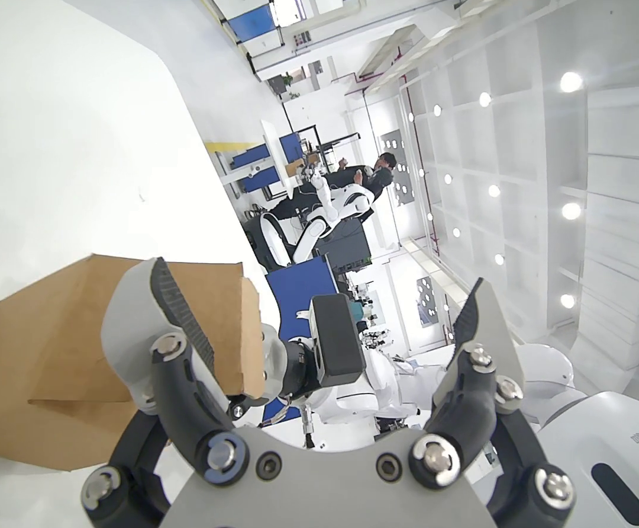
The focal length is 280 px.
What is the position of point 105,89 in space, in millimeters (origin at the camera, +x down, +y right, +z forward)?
(-209, -257, 331)

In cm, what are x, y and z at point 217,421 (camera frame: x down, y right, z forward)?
(3.7, -2.4, 6.6)

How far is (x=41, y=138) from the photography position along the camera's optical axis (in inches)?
8.97

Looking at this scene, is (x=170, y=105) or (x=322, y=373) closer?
(x=322, y=373)

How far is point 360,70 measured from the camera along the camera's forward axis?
21.028 feet

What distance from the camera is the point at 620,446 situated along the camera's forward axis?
11.01 inches

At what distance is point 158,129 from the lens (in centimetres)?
42.9

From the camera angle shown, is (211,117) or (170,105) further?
(211,117)

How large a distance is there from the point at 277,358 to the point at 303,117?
22.726ft

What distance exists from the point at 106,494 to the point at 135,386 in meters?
0.02

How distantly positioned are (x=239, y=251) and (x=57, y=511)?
18.77 inches

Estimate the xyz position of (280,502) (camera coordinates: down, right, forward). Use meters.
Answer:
(0.047, -0.008, 0.054)

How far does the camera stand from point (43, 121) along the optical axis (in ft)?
0.77

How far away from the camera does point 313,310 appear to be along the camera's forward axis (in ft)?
0.73

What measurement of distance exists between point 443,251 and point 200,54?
602.4 centimetres

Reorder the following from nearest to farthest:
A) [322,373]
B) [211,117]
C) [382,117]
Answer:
[322,373] → [211,117] → [382,117]

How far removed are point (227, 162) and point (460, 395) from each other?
3.27m

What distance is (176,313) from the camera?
87 millimetres

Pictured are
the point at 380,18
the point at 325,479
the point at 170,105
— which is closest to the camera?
the point at 325,479

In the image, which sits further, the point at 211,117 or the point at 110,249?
the point at 211,117

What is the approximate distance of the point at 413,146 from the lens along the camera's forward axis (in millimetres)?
6448

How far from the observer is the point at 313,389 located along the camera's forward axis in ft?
0.93

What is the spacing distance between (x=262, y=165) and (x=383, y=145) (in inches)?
200.27
